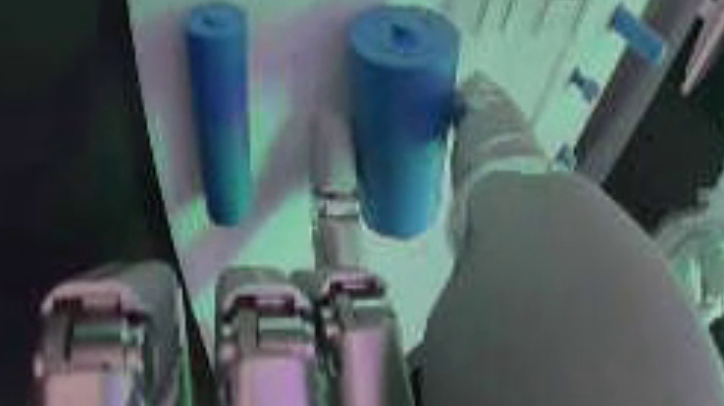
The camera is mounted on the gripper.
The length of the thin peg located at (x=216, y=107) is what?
1.9 in
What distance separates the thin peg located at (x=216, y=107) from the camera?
3.2 in
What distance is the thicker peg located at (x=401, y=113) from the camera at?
4.5 in
